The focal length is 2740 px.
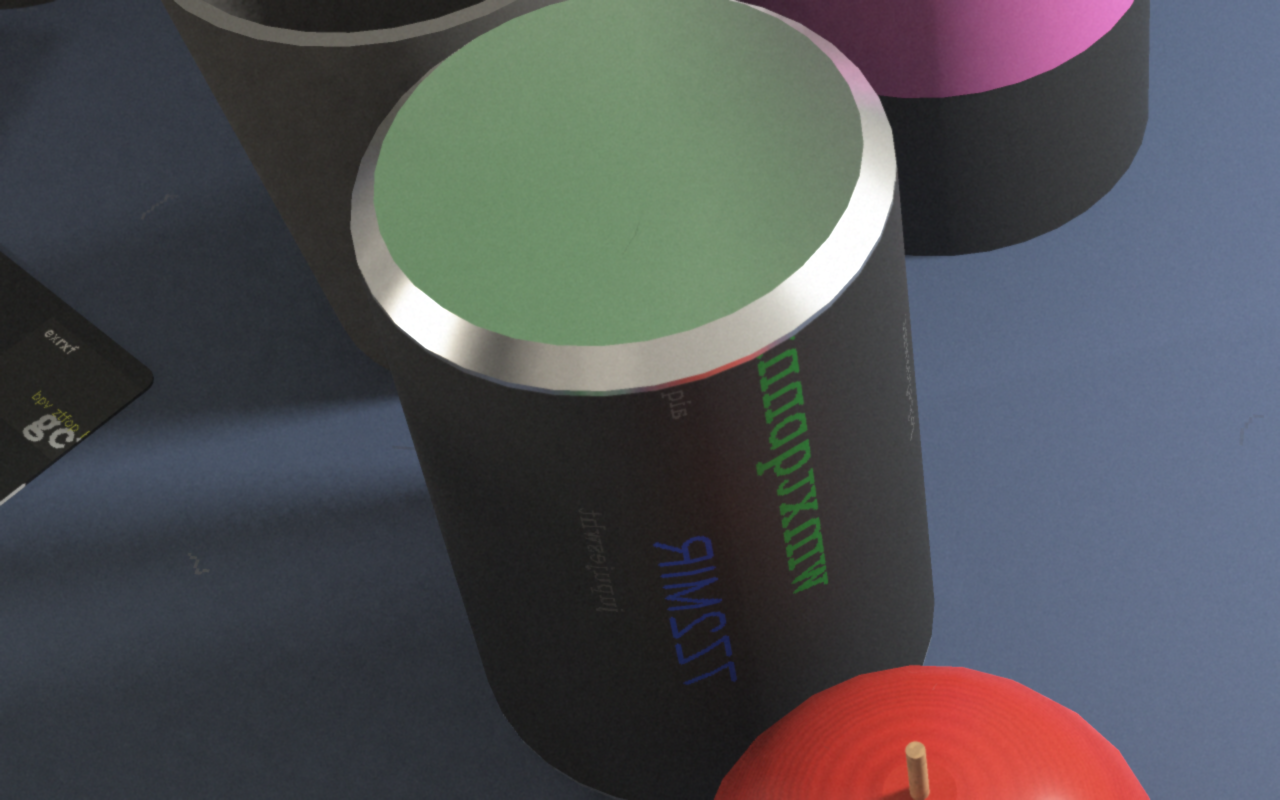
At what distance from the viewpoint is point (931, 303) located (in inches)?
19.18

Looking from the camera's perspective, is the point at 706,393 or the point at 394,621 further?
the point at 394,621

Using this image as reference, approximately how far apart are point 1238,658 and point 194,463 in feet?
0.605

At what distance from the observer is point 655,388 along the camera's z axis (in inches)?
13.57

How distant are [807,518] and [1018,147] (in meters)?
0.124

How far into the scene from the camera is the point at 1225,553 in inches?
17.52

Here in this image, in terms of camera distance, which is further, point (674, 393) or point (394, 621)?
point (394, 621)

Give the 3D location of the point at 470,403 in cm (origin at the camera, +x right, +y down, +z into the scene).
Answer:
(-2.2, 0.0, 35.6)

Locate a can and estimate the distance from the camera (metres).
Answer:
(656, 374), 0.344 metres

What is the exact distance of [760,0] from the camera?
18.38 inches

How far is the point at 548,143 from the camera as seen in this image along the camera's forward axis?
369 mm

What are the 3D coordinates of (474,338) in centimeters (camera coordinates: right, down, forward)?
(-2.1, -0.8, 34.9)

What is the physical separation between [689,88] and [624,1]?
0.068ft

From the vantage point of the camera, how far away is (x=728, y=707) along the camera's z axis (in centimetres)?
40.1

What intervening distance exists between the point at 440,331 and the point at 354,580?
122mm

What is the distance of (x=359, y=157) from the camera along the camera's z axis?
43.3 cm

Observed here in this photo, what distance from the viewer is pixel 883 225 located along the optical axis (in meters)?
0.357

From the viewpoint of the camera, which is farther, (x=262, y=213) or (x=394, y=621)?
(x=262, y=213)
